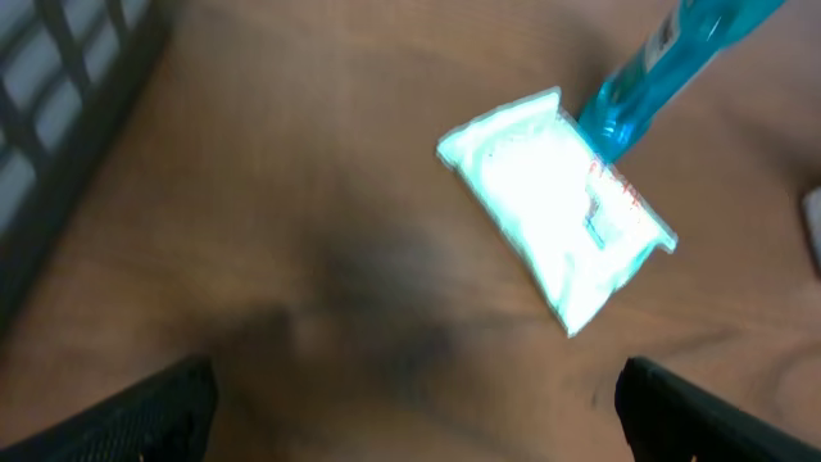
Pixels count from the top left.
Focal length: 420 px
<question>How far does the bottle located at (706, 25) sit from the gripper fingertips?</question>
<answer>About 22.0 cm</answer>
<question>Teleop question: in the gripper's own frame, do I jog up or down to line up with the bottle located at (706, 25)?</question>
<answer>Up</answer>
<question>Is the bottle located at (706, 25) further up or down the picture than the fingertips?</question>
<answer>Up</answer>
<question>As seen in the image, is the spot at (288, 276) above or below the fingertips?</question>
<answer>Above</answer>
